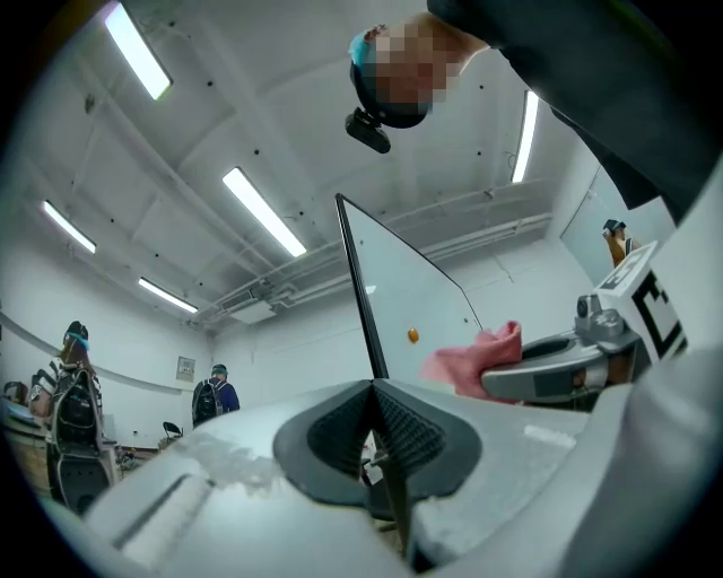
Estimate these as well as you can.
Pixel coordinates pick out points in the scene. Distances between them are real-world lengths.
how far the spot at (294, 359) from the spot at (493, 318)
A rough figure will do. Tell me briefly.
Just about 3.2 m.
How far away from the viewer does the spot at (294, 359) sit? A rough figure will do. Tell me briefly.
Roughly 2.7 m.
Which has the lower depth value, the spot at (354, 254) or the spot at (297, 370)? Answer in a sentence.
The spot at (354, 254) is nearer the lens.
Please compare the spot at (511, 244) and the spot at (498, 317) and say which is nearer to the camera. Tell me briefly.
Looks like the spot at (498, 317).
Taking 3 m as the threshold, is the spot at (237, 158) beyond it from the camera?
Nope.
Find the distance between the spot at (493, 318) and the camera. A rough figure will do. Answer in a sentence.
It's roughly 2.1 m from the lens.
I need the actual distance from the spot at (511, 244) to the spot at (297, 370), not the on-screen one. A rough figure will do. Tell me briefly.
Estimated: 4.3 m.
